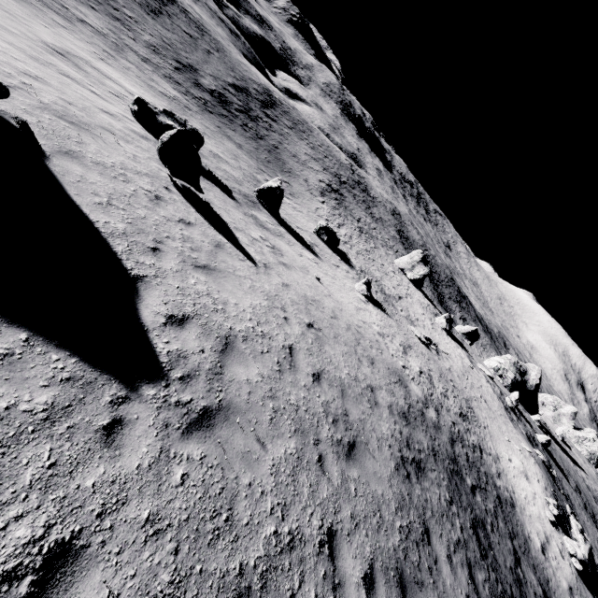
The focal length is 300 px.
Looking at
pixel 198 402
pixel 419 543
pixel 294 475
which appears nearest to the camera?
pixel 198 402

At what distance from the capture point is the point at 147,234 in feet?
22.8

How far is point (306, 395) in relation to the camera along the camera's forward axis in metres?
7.28

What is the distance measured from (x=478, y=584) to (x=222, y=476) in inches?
348

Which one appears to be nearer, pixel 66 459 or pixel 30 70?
pixel 66 459

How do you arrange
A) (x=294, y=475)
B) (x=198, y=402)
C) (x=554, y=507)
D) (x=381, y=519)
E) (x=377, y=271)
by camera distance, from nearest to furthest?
(x=198, y=402) → (x=294, y=475) → (x=381, y=519) → (x=554, y=507) → (x=377, y=271)

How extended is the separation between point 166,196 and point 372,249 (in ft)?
136

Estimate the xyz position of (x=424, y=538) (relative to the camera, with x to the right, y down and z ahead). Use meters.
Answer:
(3.14, 5.98, 7.46)

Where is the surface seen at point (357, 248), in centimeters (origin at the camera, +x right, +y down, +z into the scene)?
(800, -697, 4094)

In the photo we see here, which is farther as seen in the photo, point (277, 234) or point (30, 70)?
point (277, 234)

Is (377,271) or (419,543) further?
(377,271)

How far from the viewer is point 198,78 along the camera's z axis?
3412cm

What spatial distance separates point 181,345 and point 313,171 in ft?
164

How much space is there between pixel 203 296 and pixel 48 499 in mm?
4391

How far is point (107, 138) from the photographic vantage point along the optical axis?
959cm

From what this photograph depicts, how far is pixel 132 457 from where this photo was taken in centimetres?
372

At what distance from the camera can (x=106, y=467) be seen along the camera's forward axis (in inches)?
136

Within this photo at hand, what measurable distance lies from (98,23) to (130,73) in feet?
21.6

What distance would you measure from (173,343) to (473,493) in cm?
1350

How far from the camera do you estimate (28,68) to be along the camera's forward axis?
31.3 feet

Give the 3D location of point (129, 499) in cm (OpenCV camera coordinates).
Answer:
(-195, 230, 343)

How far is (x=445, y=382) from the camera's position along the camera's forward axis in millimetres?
21094

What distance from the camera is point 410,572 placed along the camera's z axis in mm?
6293
